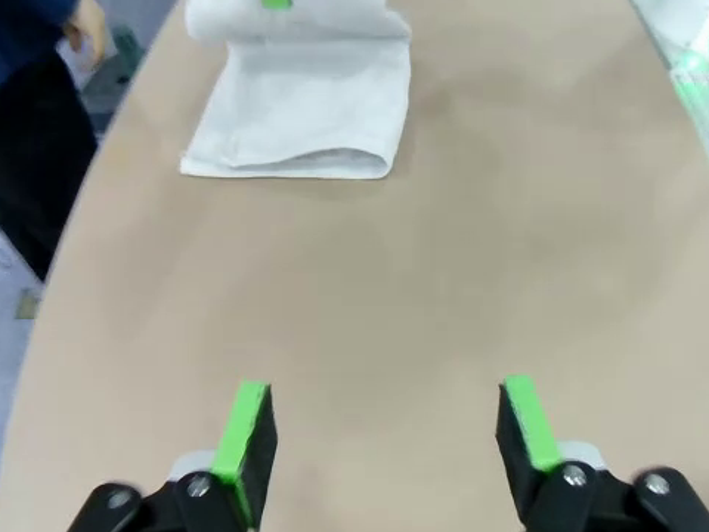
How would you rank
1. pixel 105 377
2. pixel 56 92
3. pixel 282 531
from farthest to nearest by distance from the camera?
1. pixel 56 92
2. pixel 105 377
3. pixel 282 531

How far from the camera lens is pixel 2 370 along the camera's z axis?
1375 mm

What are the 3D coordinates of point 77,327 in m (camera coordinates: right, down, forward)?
(-0.225, 0.050, 0.395)

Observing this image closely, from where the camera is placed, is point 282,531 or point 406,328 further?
point 406,328

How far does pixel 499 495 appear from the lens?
0.303 meters

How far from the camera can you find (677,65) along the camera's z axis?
686 mm

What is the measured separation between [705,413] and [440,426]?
0.626ft

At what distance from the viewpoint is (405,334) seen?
1.205ft

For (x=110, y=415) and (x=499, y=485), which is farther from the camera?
(x=110, y=415)

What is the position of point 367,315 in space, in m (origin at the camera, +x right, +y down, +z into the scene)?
(0.009, 0.035, 0.378)

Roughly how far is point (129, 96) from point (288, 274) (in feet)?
1.020

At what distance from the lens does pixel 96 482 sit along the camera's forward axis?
1.081 feet

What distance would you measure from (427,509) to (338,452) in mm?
67

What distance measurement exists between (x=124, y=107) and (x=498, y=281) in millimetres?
428

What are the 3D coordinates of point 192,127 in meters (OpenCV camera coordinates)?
(-0.160, -0.134, 0.499)

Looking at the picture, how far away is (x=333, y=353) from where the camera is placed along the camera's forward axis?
36.5 cm

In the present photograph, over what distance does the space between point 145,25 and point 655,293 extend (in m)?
2.484

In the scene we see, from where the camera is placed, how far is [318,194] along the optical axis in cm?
43.8

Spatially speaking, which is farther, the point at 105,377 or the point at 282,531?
the point at 105,377

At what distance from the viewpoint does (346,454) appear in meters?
0.328

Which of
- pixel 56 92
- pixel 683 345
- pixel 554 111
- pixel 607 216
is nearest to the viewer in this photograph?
pixel 683 345

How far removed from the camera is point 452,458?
0.320m

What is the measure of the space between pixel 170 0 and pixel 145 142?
226.8 cm
